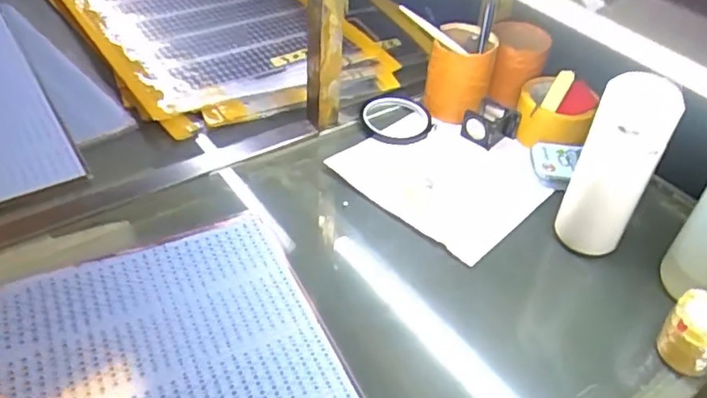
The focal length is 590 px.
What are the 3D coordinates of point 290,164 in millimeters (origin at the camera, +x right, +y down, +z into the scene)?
(-74, -41, 697)

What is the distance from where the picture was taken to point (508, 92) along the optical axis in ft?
2.544

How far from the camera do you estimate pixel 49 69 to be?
2.615ft

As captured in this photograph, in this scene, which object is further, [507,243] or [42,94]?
[42,94]

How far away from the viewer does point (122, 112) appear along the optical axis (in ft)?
2.422

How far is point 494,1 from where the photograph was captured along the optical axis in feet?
2.464

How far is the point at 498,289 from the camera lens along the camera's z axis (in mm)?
589

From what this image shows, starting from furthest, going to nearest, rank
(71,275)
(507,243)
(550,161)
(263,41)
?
(263,41)
(550,161)
(507,243)
(71,275)

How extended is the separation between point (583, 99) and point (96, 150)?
0.599 m

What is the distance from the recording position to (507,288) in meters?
0.594

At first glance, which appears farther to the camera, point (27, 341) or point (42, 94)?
point (42, 94)

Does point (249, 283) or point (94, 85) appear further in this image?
point (94, 85)

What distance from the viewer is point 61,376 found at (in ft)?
1.561

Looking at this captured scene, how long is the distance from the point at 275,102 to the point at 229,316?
1.098 ft

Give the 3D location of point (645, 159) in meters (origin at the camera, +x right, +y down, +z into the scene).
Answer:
(0.260, -0.035, 0.517)

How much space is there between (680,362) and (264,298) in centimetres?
36.9

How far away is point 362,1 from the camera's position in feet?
3.012

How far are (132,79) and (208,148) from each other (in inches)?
6.13

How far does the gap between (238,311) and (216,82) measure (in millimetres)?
369

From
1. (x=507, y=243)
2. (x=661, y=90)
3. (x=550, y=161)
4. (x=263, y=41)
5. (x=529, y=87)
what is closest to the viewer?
(x=661, y=90)

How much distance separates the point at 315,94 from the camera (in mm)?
714

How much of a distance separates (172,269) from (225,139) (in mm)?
210

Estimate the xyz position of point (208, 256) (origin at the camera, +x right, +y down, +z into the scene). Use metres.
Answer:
(-0.143, 0.057, 0.581)
